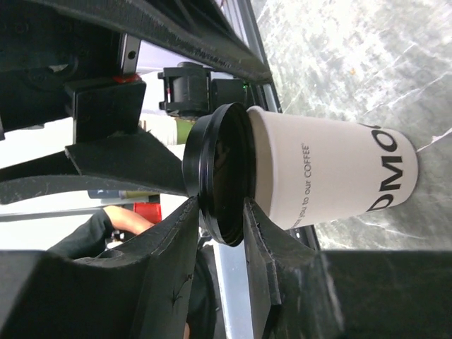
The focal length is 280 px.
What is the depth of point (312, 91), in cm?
31.2
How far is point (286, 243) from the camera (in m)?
0.08
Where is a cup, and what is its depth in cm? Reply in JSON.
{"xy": [323, 169], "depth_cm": 15.7}
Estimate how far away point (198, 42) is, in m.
0.12
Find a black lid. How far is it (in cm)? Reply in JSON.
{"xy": [219, 164], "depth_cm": 15.6}
